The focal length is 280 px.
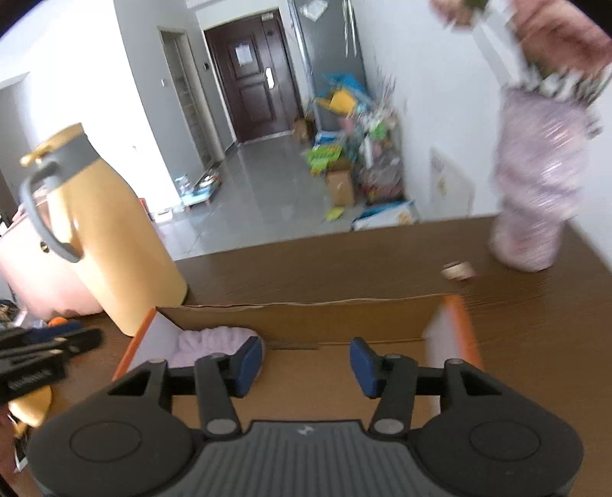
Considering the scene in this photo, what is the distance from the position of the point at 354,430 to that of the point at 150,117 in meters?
2.858

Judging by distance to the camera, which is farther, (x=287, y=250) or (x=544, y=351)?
(x=287, y=250)

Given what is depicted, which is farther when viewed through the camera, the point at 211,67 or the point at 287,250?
the point at 211,67

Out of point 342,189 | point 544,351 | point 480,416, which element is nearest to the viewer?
point 480,416

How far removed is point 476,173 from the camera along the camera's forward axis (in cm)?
78.3

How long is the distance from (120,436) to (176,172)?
297.8cm

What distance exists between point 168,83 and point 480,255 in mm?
3286

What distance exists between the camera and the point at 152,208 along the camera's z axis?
100.59 inches

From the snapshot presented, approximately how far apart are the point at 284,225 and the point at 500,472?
2.040 meters

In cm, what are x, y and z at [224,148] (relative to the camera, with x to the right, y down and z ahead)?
(-121.7, -186.9, 375.4)

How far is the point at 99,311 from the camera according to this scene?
419 millimetres

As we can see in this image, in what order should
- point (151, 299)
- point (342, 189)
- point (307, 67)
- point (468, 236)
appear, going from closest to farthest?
point (151, 299) → point (468, 236) → point (342, 189) → point (307, 67)

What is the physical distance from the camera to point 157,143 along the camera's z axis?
7.086ft

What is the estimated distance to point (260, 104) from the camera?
12.382ft

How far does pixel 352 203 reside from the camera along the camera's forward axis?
1940 millimetres

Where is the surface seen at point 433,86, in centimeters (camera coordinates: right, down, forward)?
(52.9, -79.3, 90.9)

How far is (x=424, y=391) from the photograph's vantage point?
0.284 feet

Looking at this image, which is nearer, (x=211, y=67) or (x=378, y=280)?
(x=378, y=280)

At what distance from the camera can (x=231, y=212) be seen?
239.7 centimetres

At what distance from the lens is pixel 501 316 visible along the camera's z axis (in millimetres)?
275

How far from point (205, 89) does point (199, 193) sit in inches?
73.56

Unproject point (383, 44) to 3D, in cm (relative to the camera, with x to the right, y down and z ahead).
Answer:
(49.8, -150.9, 134.6)

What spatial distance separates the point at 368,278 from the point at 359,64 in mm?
2630
